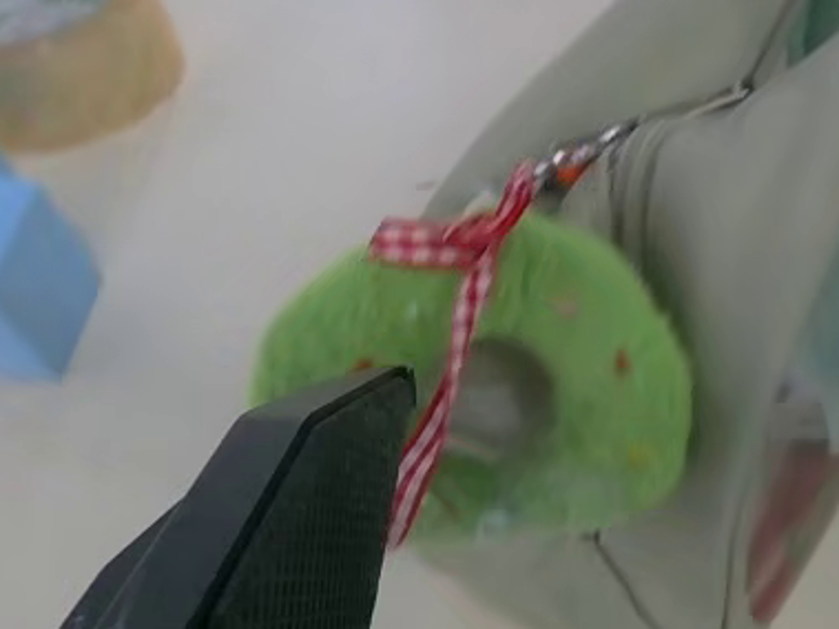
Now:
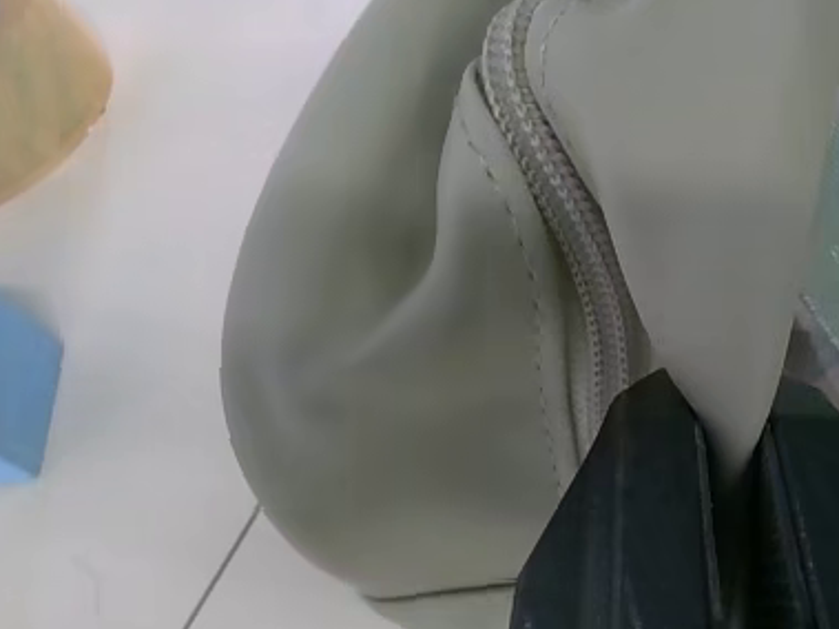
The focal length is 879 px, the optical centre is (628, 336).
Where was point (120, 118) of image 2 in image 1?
[185, 104]
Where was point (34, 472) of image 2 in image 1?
[59, 374]
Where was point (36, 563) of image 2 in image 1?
[45, 452]
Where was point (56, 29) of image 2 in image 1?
[154, 20]
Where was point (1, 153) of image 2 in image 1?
[79, 109]
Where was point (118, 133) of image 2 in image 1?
[181, 116]
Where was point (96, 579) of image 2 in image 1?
[98, 474]
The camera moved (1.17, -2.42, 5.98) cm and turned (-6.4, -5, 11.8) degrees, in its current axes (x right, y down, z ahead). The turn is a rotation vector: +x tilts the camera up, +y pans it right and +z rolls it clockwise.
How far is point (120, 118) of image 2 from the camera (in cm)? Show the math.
In image 1: (185, 104)
Lens distortion: small
Without the rotation = (185, 104) rotated by (6.4, 5, -11.8) degrees = (219, 96)
Disparity in x = 219 - 120 = 99 px
Pixels from centre = 219 - 628 = -409 px
Depth = (focal length × move right - pixels from centre × move ahead) / disparity = (879 × 1.17 - (-409) × 5.98) / 99 = (1028.43 - (-2445.82)) / 99 = 3474.25 / 99 = 35.1 cm
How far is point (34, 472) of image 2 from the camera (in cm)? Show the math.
In image 1: (59, 374)
Lens distortion: too large to triangulate
Estimated depth ≈ 26.8 cm
